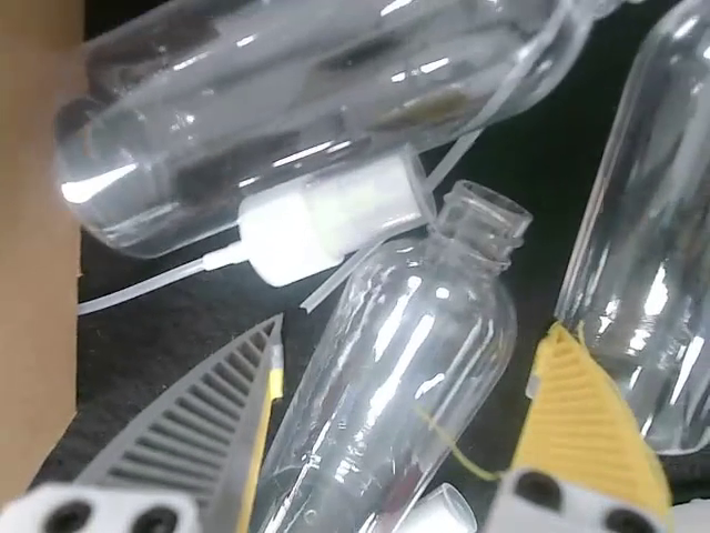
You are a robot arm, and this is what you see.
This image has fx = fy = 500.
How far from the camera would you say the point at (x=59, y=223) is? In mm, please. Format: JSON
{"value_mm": 122}
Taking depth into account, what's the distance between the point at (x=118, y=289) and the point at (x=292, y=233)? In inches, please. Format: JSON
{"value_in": 2.5}
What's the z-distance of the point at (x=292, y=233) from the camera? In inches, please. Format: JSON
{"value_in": 4.5}
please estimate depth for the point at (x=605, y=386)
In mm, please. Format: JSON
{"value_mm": 103}
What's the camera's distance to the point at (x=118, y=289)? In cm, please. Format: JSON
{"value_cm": 14.7}
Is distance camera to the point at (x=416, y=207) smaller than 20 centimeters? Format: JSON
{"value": true}
